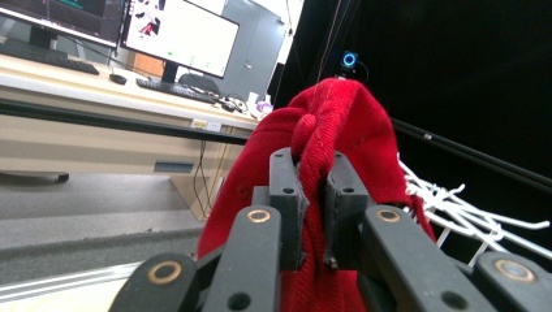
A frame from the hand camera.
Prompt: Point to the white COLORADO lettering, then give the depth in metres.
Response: No white COLORADO lettering in view.

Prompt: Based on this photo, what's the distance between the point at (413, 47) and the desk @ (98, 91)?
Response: 1.3 m.

